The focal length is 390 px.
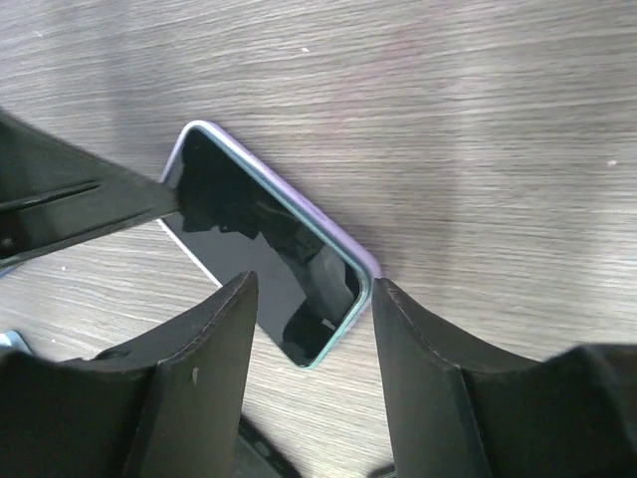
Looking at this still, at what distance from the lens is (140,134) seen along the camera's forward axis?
0.880 feet

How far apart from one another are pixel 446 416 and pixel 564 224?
0.449ft

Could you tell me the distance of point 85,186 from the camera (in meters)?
0.178

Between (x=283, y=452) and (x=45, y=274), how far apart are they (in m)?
0.259

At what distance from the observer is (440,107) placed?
7.13 inches

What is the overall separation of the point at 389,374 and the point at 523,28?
15.3 cm

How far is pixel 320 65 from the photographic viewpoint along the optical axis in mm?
205

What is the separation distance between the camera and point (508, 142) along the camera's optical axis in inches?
6.71

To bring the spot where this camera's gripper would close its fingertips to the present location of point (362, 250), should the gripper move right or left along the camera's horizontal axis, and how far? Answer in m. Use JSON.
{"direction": "right", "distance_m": 0.025}

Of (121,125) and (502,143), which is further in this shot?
(121,125)

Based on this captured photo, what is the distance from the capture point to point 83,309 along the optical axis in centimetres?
32.1

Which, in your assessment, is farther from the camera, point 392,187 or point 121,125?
point 121,125

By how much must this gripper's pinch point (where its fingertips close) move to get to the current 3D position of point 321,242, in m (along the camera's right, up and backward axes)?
(0.004, 0.016, -0.048)

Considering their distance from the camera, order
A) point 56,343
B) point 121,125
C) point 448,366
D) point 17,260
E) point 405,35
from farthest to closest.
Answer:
point 56,343 → point 121,125 → point 405,35 → point 17,260 → point 448,366

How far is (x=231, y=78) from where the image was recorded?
23.0 cm

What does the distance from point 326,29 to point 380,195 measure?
3.57 inches

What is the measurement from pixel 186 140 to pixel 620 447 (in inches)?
9.37

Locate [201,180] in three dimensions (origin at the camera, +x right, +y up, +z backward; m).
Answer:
(-0.070, 0.034, -0.230)

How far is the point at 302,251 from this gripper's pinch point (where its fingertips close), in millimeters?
55

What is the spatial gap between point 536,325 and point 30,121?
394mm

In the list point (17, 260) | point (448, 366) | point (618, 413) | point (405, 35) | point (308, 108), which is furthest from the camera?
point (308, 108)

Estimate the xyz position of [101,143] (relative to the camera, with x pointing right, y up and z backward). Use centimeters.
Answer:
(-16.3, 7.0, -28.7)

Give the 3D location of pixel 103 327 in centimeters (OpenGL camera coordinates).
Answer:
(-17.5, -7.1, -31.2)

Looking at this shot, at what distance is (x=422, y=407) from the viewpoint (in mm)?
77

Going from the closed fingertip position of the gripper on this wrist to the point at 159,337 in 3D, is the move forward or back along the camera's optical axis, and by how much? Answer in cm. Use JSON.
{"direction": "back", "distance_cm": 6.4}

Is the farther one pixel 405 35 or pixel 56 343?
pixel 56 343

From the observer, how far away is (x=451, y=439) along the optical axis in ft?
0.209
